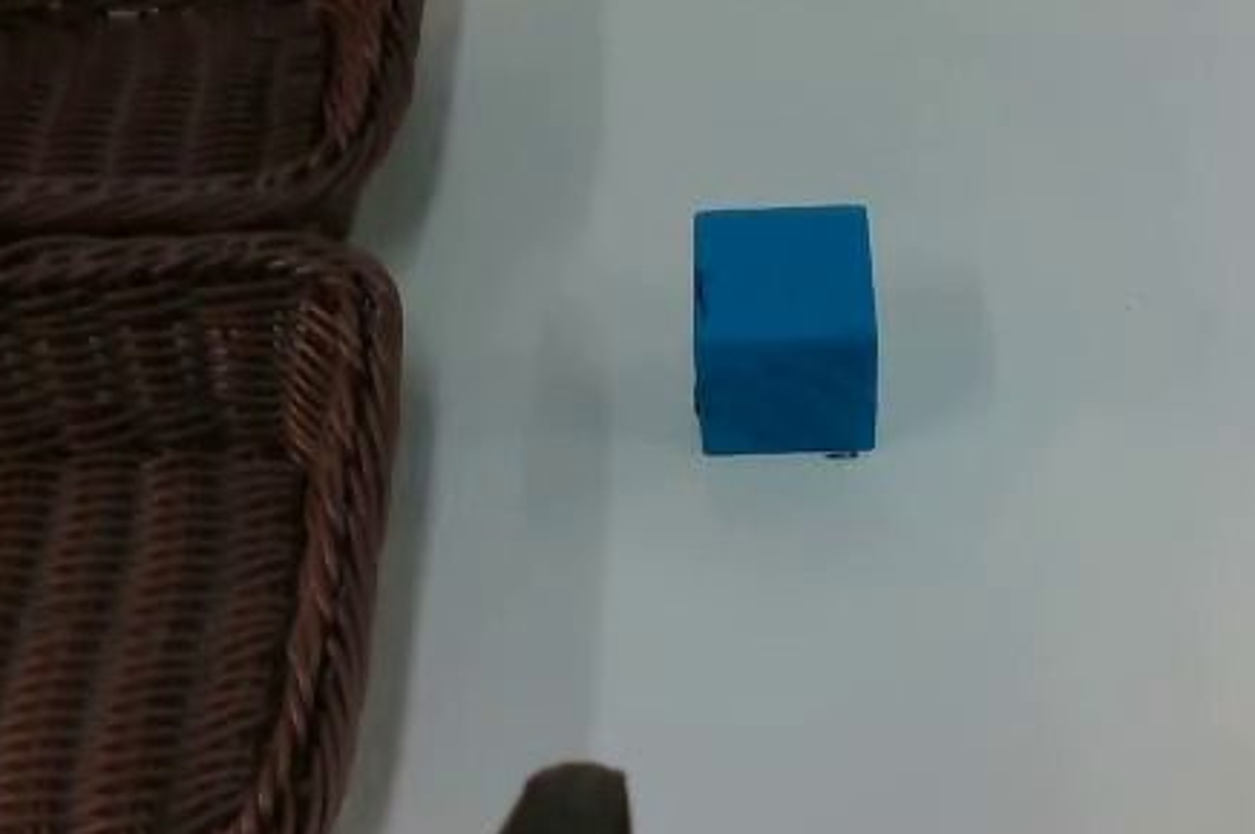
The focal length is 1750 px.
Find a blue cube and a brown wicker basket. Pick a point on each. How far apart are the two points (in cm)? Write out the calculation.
Blue cube: pixel (784, 300), depth ≈ 45.9 cm
Brown wicker basket: pixel (93, 464), depth ≈ 48.6 cm
Offset across the image ≈ 19.4 cm
Depth offset = 48.6 - 45.9 = 2.7 cm
Straight-line distance = √(offset across the image² + depth offset²) = √(19.4² + 2.7²) = 19.6 cm
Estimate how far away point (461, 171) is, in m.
0.572
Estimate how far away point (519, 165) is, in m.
0.572
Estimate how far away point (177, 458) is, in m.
0.485
